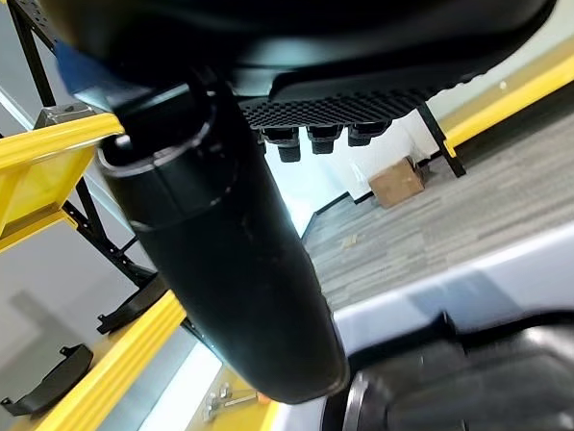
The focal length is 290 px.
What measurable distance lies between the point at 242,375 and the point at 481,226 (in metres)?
1.189

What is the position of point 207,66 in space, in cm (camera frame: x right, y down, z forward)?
(-1.3, -2.5, 5.0)

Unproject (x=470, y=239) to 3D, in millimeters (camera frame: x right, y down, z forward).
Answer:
(645, 82, 1010)

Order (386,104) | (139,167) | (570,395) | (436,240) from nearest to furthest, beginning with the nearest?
(139,167) < (386,104) < (570,395) < (436,240)

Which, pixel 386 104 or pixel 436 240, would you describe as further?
pixel 436 240

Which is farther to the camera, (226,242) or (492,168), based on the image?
(492,168)

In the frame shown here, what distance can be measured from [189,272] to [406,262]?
1218 millimetres

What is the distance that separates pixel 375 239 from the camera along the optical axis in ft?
4.828

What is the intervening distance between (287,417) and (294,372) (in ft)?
0.965

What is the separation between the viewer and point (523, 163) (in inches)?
44.98

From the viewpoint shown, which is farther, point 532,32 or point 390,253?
point 390,253

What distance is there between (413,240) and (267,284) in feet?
4.285

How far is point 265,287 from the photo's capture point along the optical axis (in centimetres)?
5.8

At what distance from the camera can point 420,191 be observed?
59.52 inches

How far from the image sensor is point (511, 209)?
38.84 inches

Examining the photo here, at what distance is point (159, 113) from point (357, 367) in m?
0.366

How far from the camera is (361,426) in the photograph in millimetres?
291

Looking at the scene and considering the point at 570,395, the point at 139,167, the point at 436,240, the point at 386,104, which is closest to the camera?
the point at 139,167

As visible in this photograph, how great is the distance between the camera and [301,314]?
63 mm

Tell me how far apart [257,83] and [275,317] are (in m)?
0.046

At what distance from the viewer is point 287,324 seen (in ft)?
0.201

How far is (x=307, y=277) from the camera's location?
65 millimetres

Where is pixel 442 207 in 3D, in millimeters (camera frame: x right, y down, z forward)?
(692, -37, 1286)
